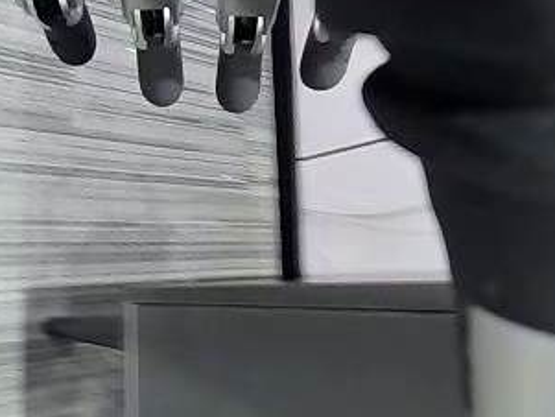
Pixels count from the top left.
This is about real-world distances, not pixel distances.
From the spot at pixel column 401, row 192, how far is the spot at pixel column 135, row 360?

19.0 inches.

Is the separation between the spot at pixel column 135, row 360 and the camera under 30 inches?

Yes.

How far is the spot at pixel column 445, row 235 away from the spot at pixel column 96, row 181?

28.0 inches.

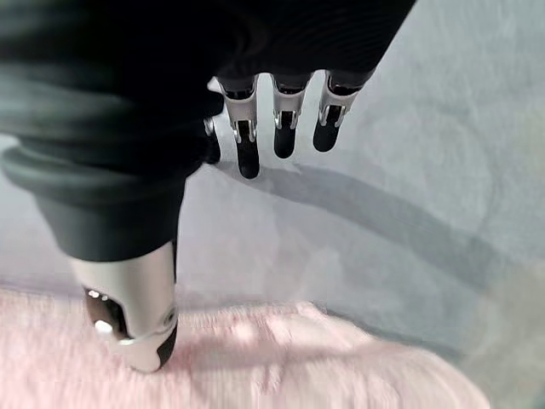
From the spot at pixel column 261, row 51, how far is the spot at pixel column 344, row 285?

8.2 inches.

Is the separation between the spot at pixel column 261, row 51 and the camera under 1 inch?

No.

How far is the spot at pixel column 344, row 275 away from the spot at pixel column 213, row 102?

8.0 inches.

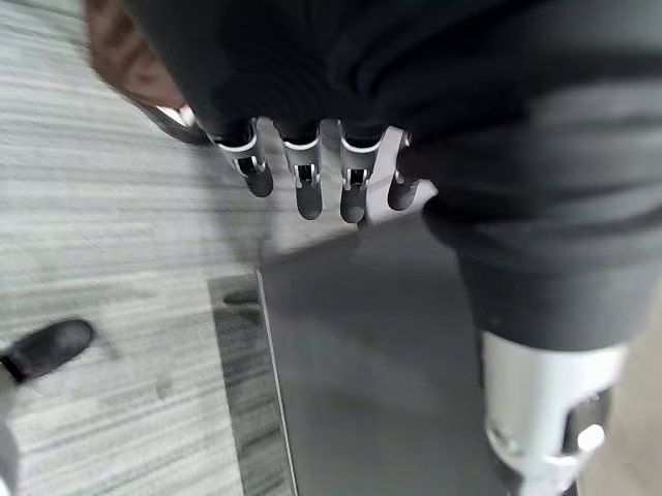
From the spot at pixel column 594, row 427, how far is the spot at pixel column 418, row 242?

8.5 inches.

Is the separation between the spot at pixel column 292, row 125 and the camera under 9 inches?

Yes.

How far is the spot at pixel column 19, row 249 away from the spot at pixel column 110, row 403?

11.4 inches.

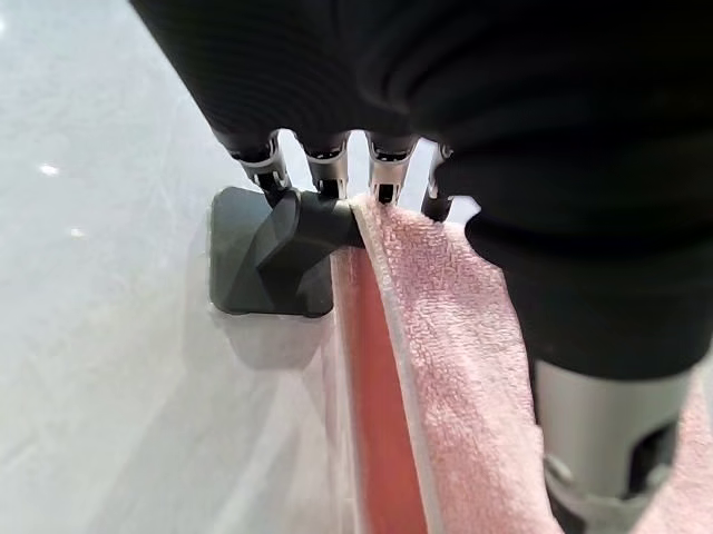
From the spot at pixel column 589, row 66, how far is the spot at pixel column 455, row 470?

6.0 inches.

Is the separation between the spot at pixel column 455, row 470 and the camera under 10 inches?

Yes.

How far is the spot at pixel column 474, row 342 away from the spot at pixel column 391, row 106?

5.3 inches.

